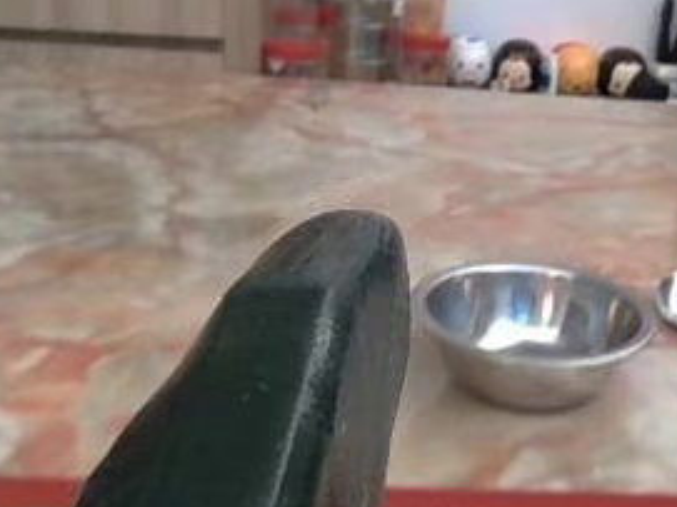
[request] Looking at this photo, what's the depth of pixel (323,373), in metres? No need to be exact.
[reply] about 0.07 m
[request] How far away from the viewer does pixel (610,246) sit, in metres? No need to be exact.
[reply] about 0.71 m
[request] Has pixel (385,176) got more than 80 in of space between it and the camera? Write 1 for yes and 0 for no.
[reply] 0
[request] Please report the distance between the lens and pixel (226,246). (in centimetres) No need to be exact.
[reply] about 69 cm
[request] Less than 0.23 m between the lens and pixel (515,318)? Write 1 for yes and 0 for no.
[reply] 0
